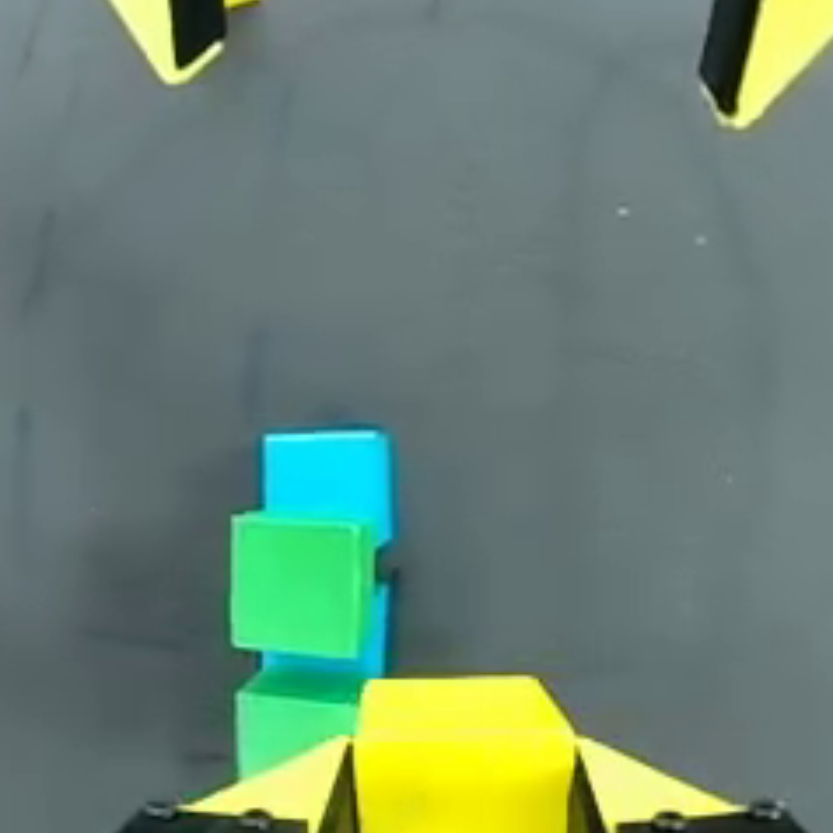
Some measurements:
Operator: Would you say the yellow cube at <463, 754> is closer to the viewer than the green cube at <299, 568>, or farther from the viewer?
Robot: closer
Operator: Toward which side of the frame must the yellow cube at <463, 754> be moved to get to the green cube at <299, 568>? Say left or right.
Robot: left
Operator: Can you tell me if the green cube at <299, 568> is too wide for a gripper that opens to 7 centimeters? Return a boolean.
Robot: false
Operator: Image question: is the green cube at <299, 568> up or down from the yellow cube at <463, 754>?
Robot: up
